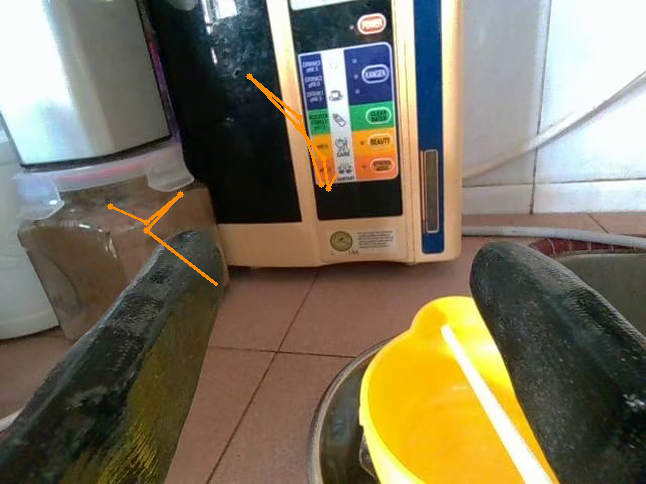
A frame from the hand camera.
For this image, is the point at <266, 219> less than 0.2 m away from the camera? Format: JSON {"value": false}
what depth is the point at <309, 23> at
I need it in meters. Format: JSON {"value_m": 0.288}
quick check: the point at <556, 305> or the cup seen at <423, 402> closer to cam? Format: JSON {"value": "point at <556, 305>"}
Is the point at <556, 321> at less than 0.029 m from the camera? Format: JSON {"value": false}
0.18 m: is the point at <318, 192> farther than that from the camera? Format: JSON {"value": true}
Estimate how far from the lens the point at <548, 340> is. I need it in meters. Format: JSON {"value_m": 0.072}
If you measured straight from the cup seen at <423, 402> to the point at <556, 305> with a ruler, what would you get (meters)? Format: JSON {"value_m": 0.150}
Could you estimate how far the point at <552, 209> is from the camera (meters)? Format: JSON {"value_m": 0.469}
